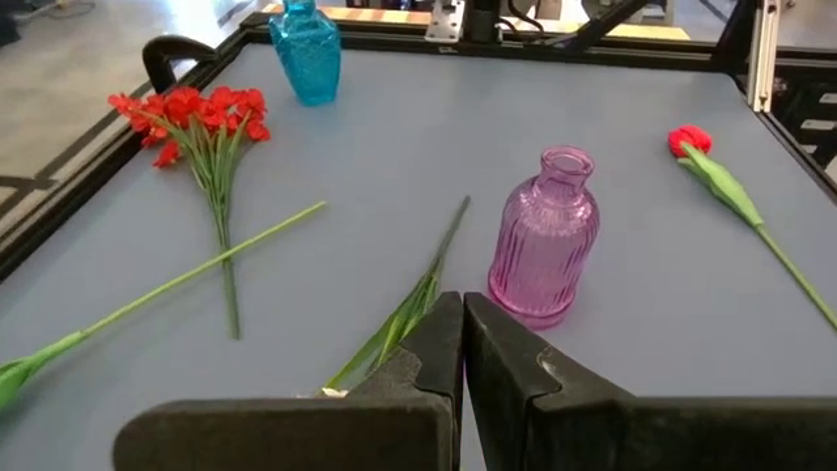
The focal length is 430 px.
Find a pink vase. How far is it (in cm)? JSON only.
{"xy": [551, 213], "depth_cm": 25.7}
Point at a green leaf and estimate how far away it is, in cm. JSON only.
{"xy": [725, 187], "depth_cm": 40.7}
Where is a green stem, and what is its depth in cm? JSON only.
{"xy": [812, 293], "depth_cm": 33.8}
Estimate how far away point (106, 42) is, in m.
2.829
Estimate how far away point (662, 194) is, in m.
0.426
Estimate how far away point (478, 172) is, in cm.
44.6
